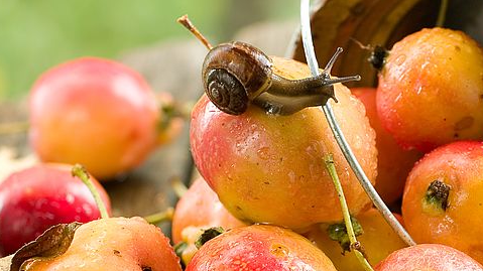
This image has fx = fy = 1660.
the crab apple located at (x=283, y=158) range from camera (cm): 31.4
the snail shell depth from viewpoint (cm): 30.5
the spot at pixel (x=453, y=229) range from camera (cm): 32.5
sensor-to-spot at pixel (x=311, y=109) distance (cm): 31.8
